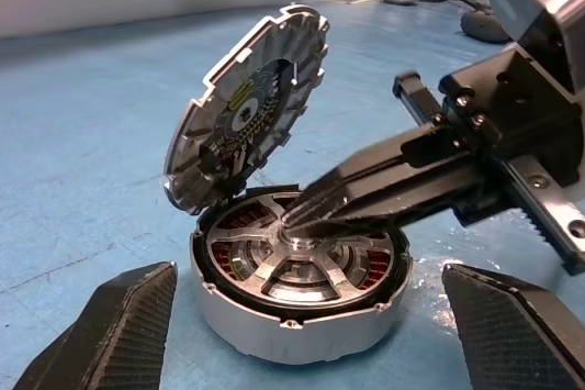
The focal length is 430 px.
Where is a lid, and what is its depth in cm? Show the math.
Position in the image: (259, 87)
Endpoints: (185, 210), (307, 7)
Size in pixels = √((307 - 185)² + (210 - 7)²) = 237 px
Actual size ≈ 8.6 cm
Distance = focal length · actual size / size in pixels = 430 · 8.6 / 237 = 15.6 cm
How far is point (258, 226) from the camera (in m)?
0.190
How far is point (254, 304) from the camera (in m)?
0.153
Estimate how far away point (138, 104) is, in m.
0.366
